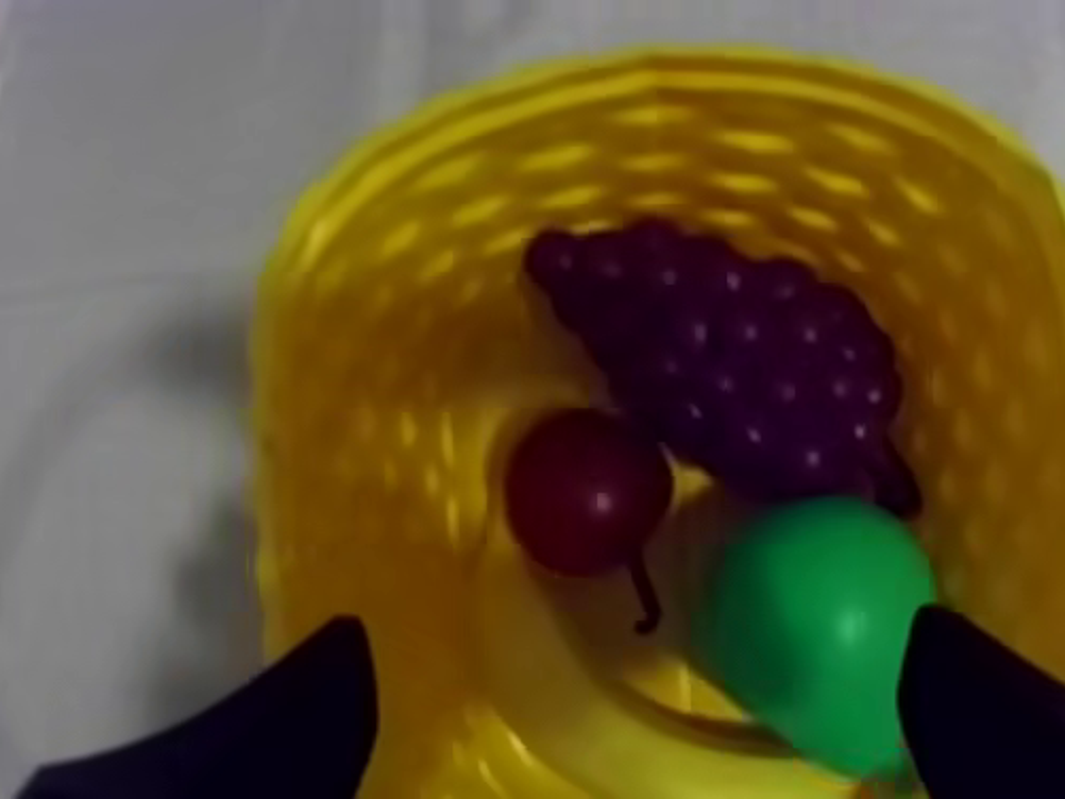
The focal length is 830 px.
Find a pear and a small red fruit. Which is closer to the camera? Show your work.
Pear: at (813, 619), depth ≈ 21.4 cm
Small red fruit: at (585, 489), depth ≈ 23.7 cm
Comparison: 21.4 < 23.7
Closer: pear
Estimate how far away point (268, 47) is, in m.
0.300
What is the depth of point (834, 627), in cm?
21.3
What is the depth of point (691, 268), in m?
0.239
